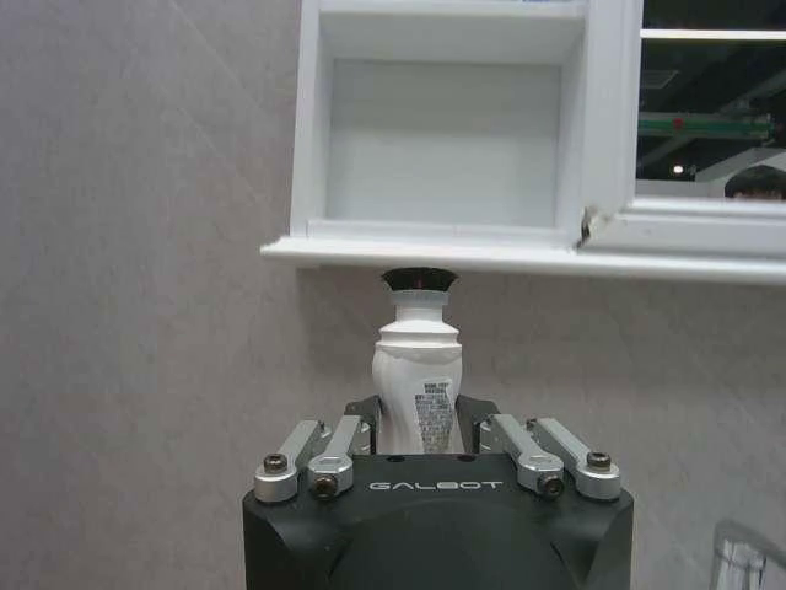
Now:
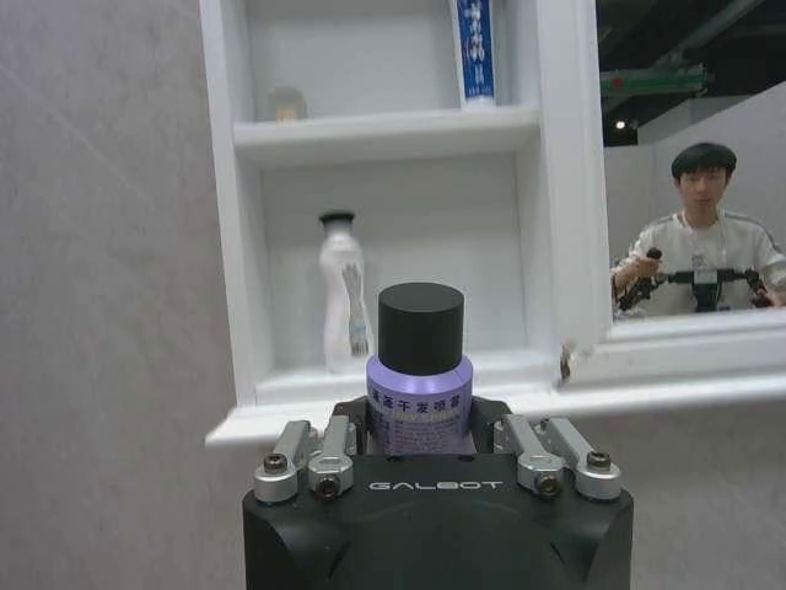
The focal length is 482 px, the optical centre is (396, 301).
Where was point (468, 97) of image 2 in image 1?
[525, 7]
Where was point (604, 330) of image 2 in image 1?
[626, 201]
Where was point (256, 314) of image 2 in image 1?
[316, 166]
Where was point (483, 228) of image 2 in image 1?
[525, 133]
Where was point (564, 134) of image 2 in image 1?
[607, 24]
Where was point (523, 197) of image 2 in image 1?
[565, 101]
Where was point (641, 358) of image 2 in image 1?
[658, 230]
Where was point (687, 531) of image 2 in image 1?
[691, 443]
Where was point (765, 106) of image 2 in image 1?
out of view
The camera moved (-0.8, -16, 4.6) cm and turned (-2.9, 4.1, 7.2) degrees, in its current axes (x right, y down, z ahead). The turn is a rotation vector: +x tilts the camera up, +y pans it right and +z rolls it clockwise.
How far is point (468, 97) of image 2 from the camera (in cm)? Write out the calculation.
In image 1: (525, 7)
Lens distortion: small
With the camera's turn undone = (525, 7) rotated by (2.9, -4.1, -7.2) degrees = (453, -35)
Disparity in y = -35 - 97 = -132 px
Pixels from centre = -35 - 301 = -336 px
Depth = (focal length * move down - pixels from centre * move ahead) / disparity = (482 * (-16) - (-336) * 4.6) / (-132) = (-7712 - (-1545.6)) / (-132) = -6166.4 / (-132) = 46.7 cm
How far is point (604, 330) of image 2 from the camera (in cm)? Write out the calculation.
In image 1: (626, 201)
Lens distortion: small
With the camera's turn undone = (626, 201) rotated by (2.9, -4.1, -7.2) degrees = (572, 153)
Disparity in y = 153 - 330 = -177 px
Pixels from centre = 153 - 301 = -148 px
Depth = (focal length * move down - pixels from centre * move ahead) / disparity = (482 * (-16) - (-148) * 4.6) / (-177) = (-7712 - (-680.8)) / (-177) = -7031.2 / (-177) = 39.7 cm
